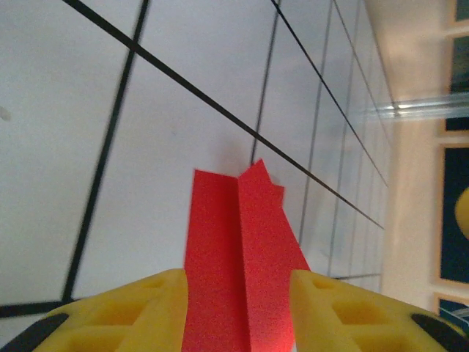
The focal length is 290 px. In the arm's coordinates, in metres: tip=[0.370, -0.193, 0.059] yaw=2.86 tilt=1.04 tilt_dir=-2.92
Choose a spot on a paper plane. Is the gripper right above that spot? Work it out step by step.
Paper plane: at (242, 249)
Spot straight below the gripper: (138, 256)
Error right in the picture ≈ 0.076 m
Error up in the picture ≈ -0.013 m (measured parallel to the ground, though from here the point appears above the landing spot)
Picture right, in the arm's axes = (cos(yaw), sin(yaw)) = (cos(2.86), sin(2.86)) = (-0.961, 0.278)
Picture up, in the arm's axes = (-sin(yaw), cos(yaw)) = (-0.278, -0.961)
Move = error right * picture right + error up * picture up = 0.076 * (-0.961, 0.278) + (-0.013) * (-0.278, -0.961) = (-0.069, 0.034) m
New position = tip + move = (0.370, -0.193) + (-0.069, 0.034) = (0.301, -0.159) m
Length of the move = sqrt((-0.069)^2 + 0.034^2) = 0.077 m
Lined up (within 0.02 m)? 0.077 >= 0.02, so no
